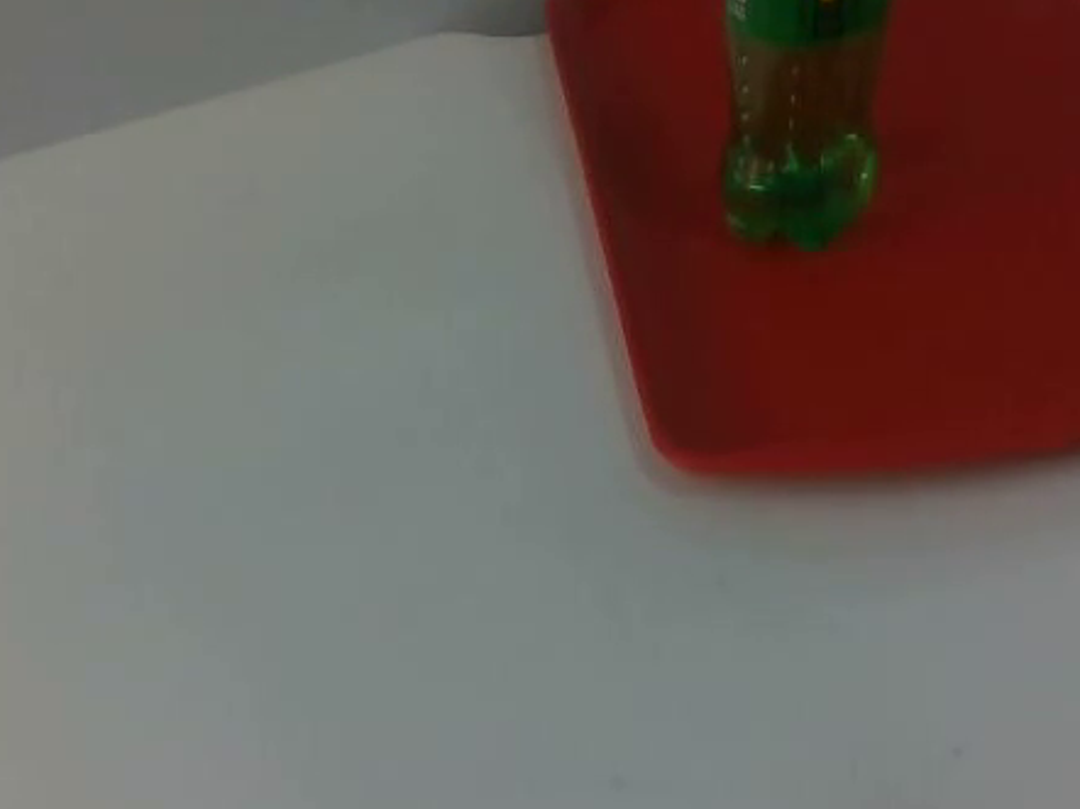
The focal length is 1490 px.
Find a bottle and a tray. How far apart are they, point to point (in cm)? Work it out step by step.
Bottle: pixel (800, 172), depth ≈ 58.8 cm
Tray: pixel (1044, 284), depth ≈ 58.4 cm
Difference across the image ≈ 10.4 cm
Depth difference = 58.8 − 58.4 = 0.4 cm
Total distance = √(difference across the image² + depth difference²) = √(10.4² + 0.4²) = 10.4 cm
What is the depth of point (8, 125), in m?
0.721
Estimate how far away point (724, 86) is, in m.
0.693
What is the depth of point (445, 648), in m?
0.511
